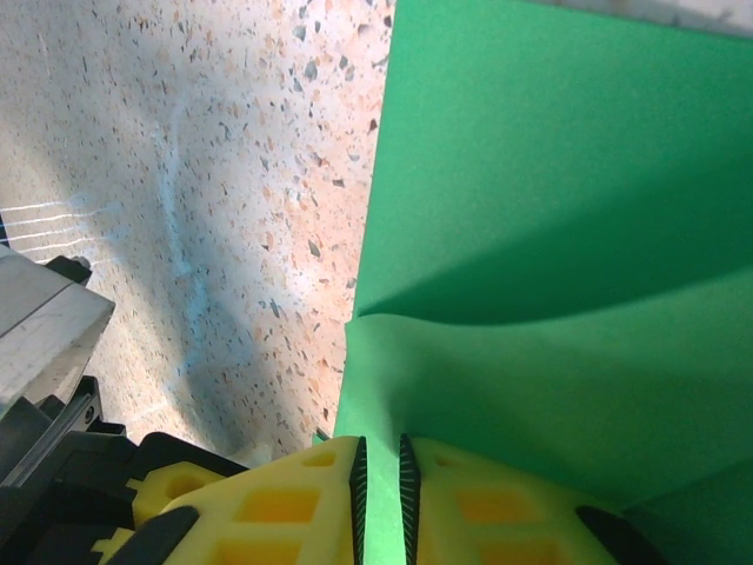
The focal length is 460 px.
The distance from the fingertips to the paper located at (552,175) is 6.4cm.
